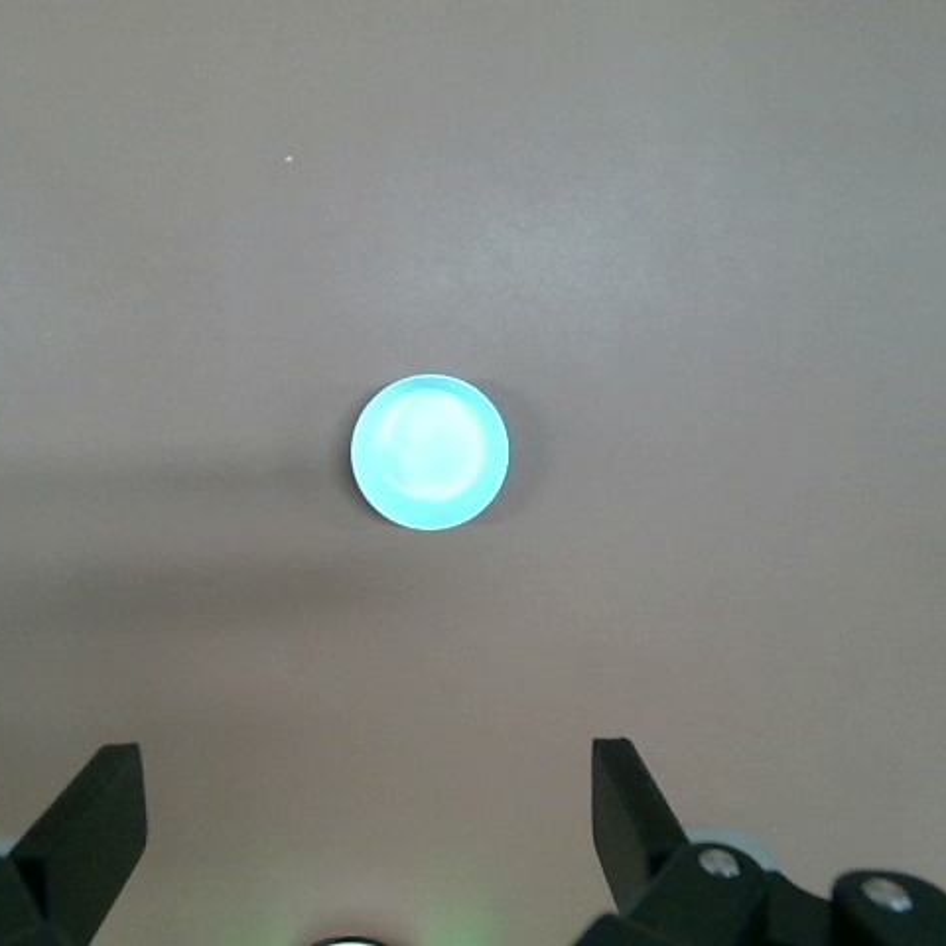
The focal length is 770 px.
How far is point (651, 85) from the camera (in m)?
0.568
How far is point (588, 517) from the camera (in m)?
0.625
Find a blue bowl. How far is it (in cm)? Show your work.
Location: (428, 434)
Edge pixels: (351, 452), (507, 452)
Size in pixels = 507 - 351 = 156 px
Real size ≈ 12.0 cm
Distance from the camera = focal length · real size / size in pixels = 770 · 12.0 / 156 = 59.2 cm
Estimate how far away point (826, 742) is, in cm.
65.8
